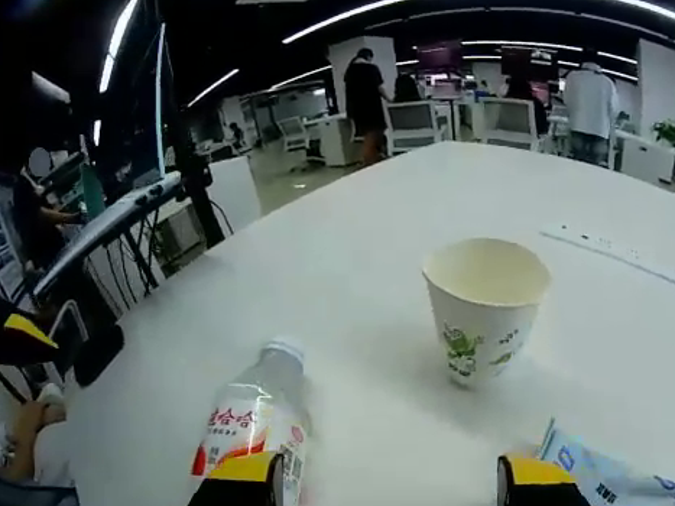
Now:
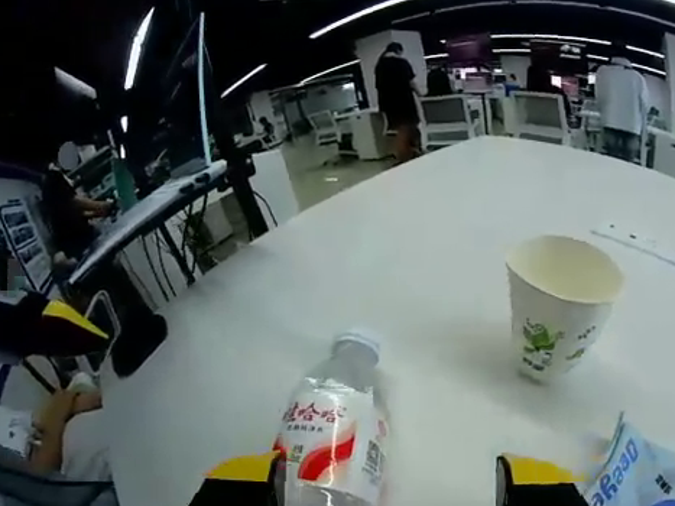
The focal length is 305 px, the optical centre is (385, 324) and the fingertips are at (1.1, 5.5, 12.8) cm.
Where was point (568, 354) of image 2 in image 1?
[492, 359]
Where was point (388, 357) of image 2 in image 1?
[316, 365]
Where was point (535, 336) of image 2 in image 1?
[454, 341]
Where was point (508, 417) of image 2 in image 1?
[434, 424]
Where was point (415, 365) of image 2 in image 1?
[345, 372]
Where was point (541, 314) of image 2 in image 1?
[459, 319]
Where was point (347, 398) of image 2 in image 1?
[262, 404]
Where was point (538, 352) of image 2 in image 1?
[460, 357]
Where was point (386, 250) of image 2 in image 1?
[329, 258]
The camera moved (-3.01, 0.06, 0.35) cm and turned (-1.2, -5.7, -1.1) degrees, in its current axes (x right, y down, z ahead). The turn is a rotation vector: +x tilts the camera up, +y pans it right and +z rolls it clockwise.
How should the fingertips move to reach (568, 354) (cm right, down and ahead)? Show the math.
Match in image 1: (492, 359)
Lens distortion: too large to triangulate
Estimated depth ≈ 15.7 cm
Right of the camera ≈ 10.9 cm
Down from the camera ≈ 1.8 cm
From the fingertips = (right, down, depth) - fingertips = (10.9, 1.8, 15.7) - (1.1, 5.5, 12.8) = (9.8, -3.7, 2.9) cm
Would closing now pinch that exact spot? no
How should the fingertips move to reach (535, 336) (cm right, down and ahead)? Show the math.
Match in image 1: (454, 341)
Lens distortion: too large to triangulate
Estimated depth ≈ 16.2 cm
Right of the camera ≈ 8.7 cm
Down from the camera ≈ 0.7 cm
From the fingertips = (right, down, depth) - fingertips = (8.7, 0.7, 16.2) - (1.1, 5.5, 12.8) = (7.6, -4.8, 3.4) cm
Would closing now pinch that exact spot? no
